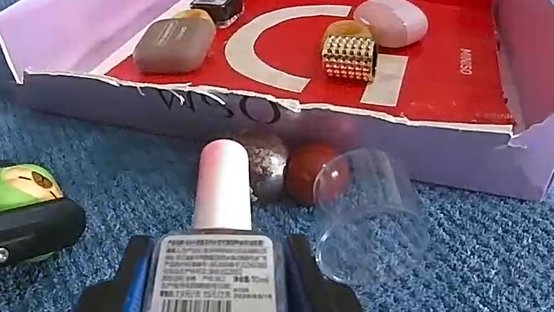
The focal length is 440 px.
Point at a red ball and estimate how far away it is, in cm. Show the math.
Location: (307, 159)
Edges: (292, 199), (320, 143)
Span in the image = sqrt((320 - 292)^2 + (199 - 143)^2) = 63 px
Real span: about 2.6 cm
Depth = focal length * real span / span in the image = 440 * 2.6 / 63 = 18.2 cm
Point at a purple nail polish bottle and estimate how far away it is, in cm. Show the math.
Location: (216, 283)
Edges: (153, 257), (284, 257)
Span in the image = 284 - 153 = 131 px
Real span: about 3.3 cm
Depth = focal length * real span / span in the image = 440 * 3.3 / 131 = 11.1 cm
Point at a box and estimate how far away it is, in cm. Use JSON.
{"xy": [97, 8], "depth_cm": 32.7}
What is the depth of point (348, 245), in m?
0.163
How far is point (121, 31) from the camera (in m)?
0.356
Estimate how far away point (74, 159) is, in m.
0.229
